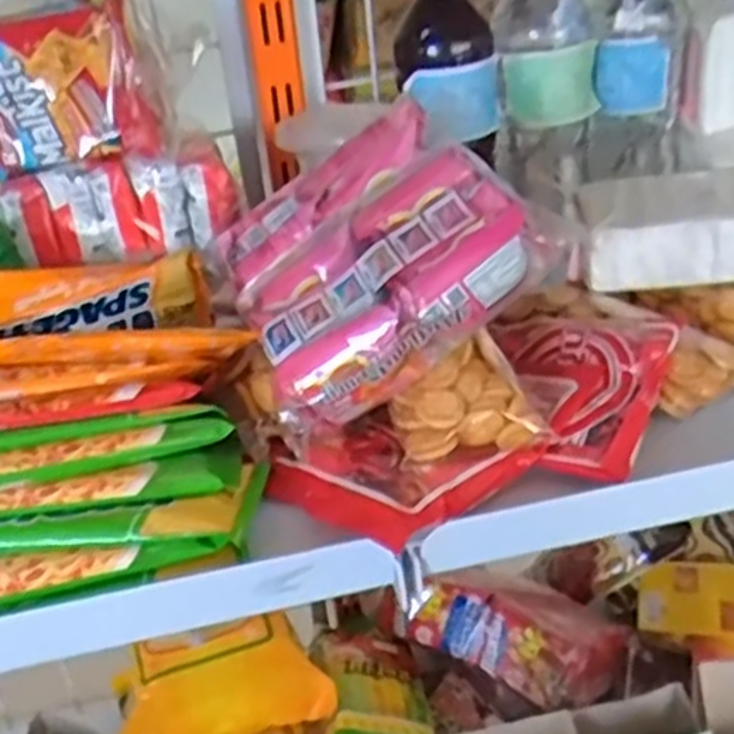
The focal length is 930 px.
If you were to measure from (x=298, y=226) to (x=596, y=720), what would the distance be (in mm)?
393

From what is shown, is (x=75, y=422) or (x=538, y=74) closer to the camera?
(x=75, y=422)

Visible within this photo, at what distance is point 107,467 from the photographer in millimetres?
441

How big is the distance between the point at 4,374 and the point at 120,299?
84 millimetres

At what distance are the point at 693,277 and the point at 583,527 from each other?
193 millimetres

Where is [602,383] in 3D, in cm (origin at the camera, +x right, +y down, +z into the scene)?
(12.3, 0.9, 48.9)

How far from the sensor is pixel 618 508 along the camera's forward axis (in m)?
0.442

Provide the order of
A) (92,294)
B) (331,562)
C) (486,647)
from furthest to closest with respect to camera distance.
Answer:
1. (486,647)
2. (92,294)
3. (331,562)

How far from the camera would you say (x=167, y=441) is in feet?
1.500

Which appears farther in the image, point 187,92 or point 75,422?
point 187,92

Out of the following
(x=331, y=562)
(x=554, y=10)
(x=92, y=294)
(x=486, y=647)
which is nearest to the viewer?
(x=331, y=562)

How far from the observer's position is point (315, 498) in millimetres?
451

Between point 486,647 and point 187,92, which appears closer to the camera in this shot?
point 187,92

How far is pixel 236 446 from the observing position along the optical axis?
489mm

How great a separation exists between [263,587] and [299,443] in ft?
0.231

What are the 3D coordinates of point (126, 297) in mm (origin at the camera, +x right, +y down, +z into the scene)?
(-134, -39, 514)

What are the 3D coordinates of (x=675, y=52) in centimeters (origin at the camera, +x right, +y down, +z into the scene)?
(20.6, -21.0, 62.7)

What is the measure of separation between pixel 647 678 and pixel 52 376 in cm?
54.2

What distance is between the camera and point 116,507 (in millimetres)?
431

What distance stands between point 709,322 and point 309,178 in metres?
0.251

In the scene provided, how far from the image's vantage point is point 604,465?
453 mm

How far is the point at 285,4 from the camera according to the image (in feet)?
1.892

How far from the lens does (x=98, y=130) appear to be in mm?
503
